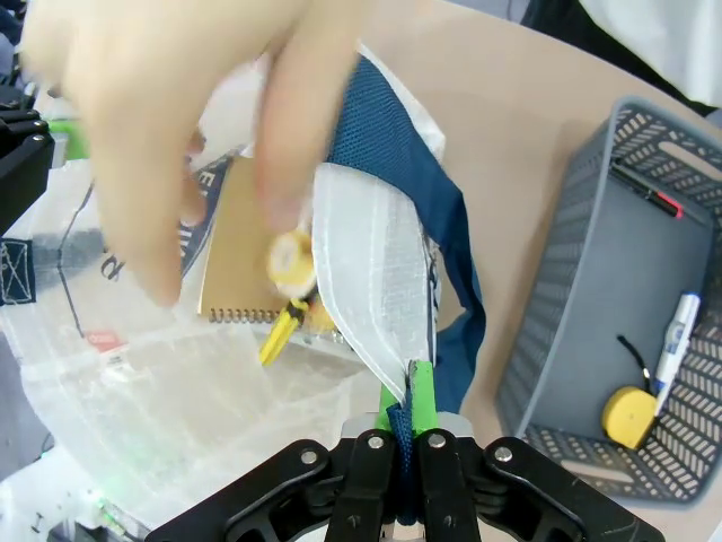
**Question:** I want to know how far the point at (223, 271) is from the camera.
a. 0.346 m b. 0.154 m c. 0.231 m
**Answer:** a. 0.346 m

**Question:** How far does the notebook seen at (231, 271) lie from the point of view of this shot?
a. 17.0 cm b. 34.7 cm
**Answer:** b. 34.7 cm

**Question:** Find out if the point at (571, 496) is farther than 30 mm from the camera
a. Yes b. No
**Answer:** a. Yes

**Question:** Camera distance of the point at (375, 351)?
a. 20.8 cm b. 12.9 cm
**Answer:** b. 12.9 cm

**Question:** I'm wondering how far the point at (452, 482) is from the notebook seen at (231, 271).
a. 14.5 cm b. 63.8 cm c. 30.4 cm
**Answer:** c. 30.4 cm

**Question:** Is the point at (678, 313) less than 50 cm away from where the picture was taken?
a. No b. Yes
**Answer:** b. Yes

